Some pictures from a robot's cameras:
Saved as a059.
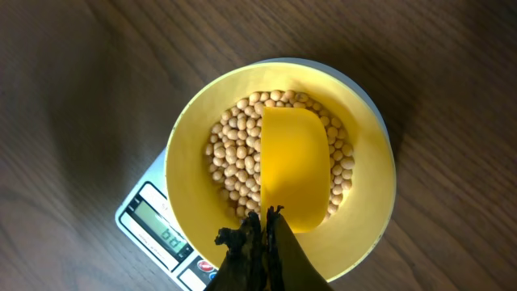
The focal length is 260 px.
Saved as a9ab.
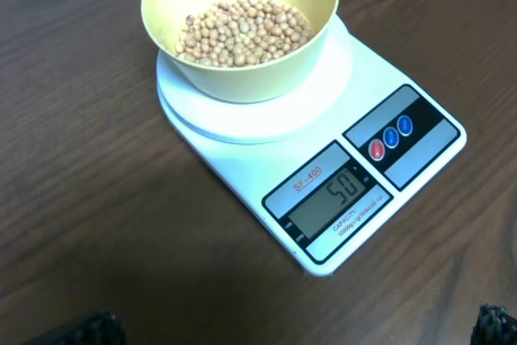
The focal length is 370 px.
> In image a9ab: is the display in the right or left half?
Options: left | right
right
